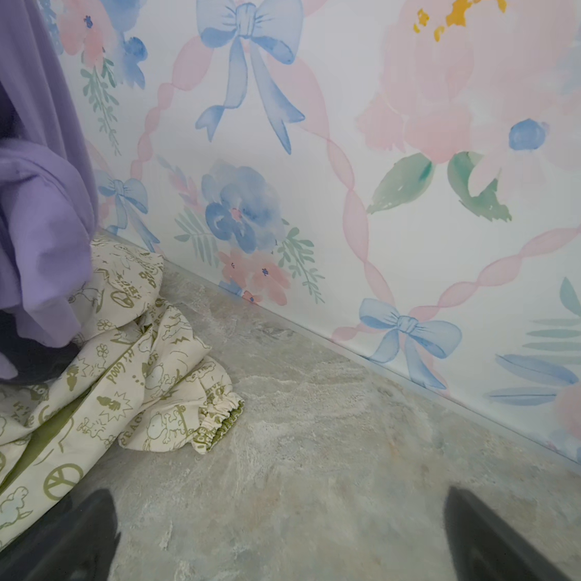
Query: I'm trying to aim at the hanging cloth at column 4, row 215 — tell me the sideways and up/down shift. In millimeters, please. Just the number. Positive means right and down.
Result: [-185, -35]
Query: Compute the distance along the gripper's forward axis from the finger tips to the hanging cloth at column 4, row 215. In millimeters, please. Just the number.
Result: 178
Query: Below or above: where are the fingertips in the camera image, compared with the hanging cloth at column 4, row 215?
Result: below
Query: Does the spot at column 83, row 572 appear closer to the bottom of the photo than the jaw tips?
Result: yes
